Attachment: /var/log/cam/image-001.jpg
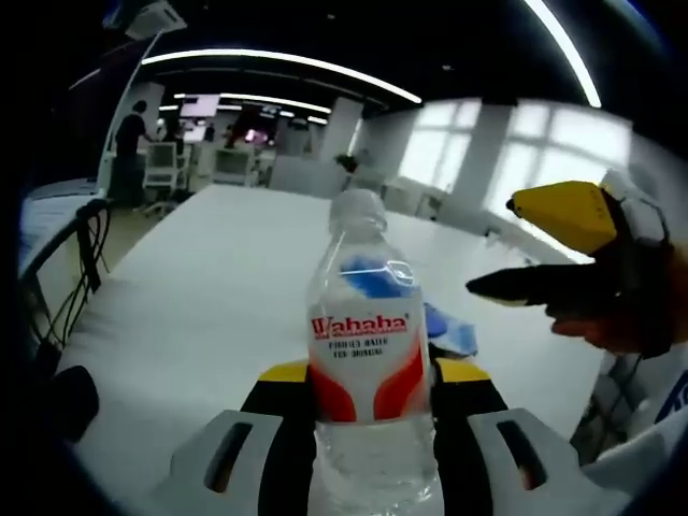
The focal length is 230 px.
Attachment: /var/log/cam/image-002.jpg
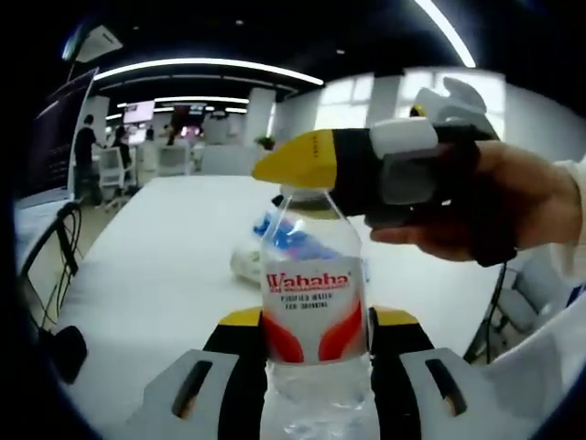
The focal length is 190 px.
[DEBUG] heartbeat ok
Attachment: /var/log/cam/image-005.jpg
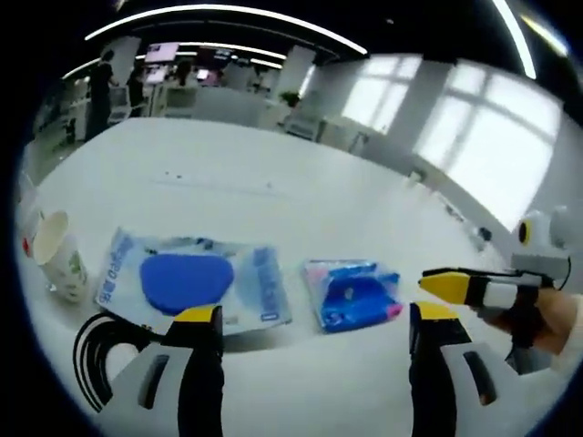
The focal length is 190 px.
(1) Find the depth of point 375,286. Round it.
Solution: 0.26 metres
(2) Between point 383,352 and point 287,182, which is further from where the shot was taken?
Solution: point 287,182
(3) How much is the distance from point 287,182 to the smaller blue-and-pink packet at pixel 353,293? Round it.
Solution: 0.31 metres
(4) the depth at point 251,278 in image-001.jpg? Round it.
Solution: 0.34 metres
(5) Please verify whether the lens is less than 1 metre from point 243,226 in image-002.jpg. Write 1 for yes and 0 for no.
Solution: 1
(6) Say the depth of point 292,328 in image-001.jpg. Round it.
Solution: 0.28 metres
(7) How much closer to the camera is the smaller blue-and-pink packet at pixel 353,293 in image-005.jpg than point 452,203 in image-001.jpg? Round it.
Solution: 2.87 metres
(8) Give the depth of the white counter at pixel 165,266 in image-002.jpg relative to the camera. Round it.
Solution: 0.28 metres
